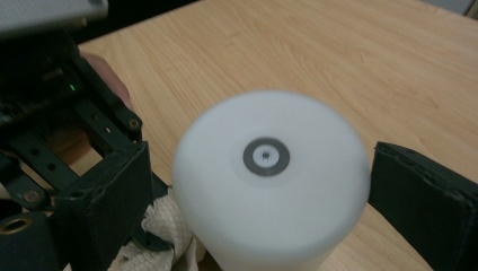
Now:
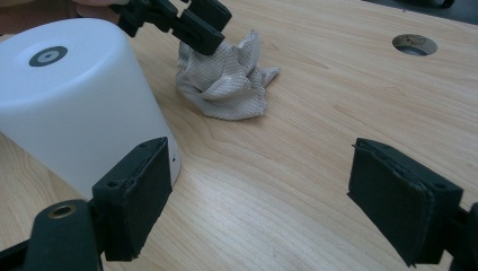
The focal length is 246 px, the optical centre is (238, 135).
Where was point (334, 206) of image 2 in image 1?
out of view
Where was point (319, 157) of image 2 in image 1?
out of view
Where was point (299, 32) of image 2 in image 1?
[467, 86]
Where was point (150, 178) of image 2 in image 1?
on the gripper
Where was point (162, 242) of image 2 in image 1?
out of view
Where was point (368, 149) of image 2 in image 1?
on the gripper
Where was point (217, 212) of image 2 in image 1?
out of view
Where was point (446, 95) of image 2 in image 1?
out of view
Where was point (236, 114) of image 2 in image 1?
hidden
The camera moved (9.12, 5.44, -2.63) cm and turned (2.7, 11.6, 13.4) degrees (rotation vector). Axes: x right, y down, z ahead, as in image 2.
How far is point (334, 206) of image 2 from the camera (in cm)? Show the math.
In image 1: out of view, so can't triangulate
Depth by eye ≈ 18.7 cm
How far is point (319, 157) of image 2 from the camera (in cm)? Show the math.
In image 1: out of view, so can't triangulate
Depth by eye ≈ 21.4 cm
